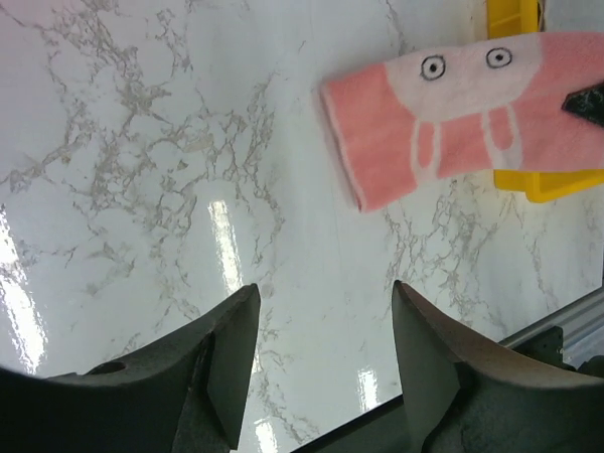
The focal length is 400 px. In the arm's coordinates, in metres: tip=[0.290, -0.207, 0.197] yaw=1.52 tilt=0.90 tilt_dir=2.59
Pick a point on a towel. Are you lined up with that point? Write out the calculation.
Towel: at (421, 116)
Where the gripper would land if lowered straight down: (202, 241)
Error right in the image: about 0.179 m
Error up in the image: about 0.104 m
Image right, in the arm's axes = (cos(yaw), sin(yaw)) = (cos(1.52), sin(1.52)) = (0.051, 0.999)
Image up, in the arm's axes = (-sin(yaw), cos(yaw)) = (-0.999, 0.051)
Move = error right * image right + error up * image up = 0.179 * (0.051, 0.999) + 0.104 * (-0.999, 0.051) = (-0.095, 0.184) m
New position = tip + move = (0.290, -0.207) + (-0.095, 0.184) = (0.195, -0.023) m
Distance to move = sqrt((-0.095)^2 + 0.184^2) = 0.207 m
Lined up (within 0.02 m)? 0.207 >= 0.02, so no
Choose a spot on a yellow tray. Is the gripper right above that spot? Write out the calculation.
Yellow tray: at (510, 17)
Where the gripper would land if lowered straight down: (202, 241)
Error right in the image: about 0.312 m
Error up in the image: about 0.219 m
Image right, in the arm's axes = (cos(yaw), sin(yaw)) = (cos(1.52), sin(1.52)) = (0.051, 0.999)
Image up, in the arm's axes = (-sin(yaw), cos(yaw)) = (-0.999, 0.051)
Move = error right * image right + error up * image up = 0.312 * (0.051, 0.999) + 0.219 * (-0.999, 0.051) = (-0.203, 0.323) m
New position = tip + move = (0.290, -0.207) + (-0.203, 0.323) = (0.087, 0.116) m
Distance to move = sqrt((-0.203)^2 + 0.323^2) = 0.381 m
Lined up (within 0.02 m)? 0.381 >= 0.02, so no
